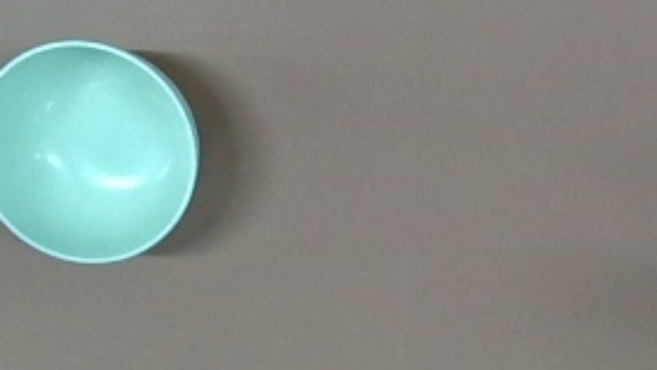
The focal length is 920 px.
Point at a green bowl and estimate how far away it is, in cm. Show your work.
Position in the image: (86, 141)
Endpoints: (85, 41), (85, 262)
Apparent size = 262 − 41 = 221 px
True size ≈ 13.5 cm
Depth = focal length × true size ÷ apparent size = 920 × 13.5 ÷ 221 = 56.2 cm
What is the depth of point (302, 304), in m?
0.609
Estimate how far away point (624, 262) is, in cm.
59.5
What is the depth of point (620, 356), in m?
0.606
